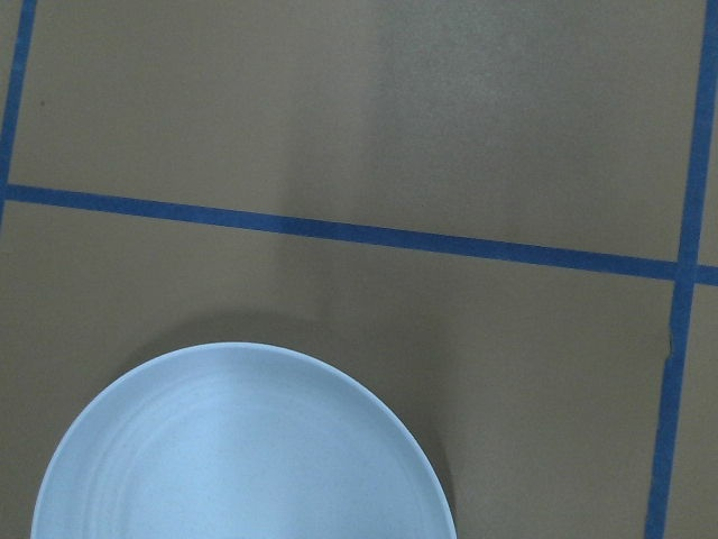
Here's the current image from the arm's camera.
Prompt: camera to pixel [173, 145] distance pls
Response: 30.6 centimeters

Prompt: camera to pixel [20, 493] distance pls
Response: 30.8 centimeters

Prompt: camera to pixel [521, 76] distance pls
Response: 28.6 centimeters

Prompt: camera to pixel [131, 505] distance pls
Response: 29.3 centimeters

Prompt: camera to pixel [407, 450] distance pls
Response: 26.5 centimeters

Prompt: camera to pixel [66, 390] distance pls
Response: 30.8 centimeters

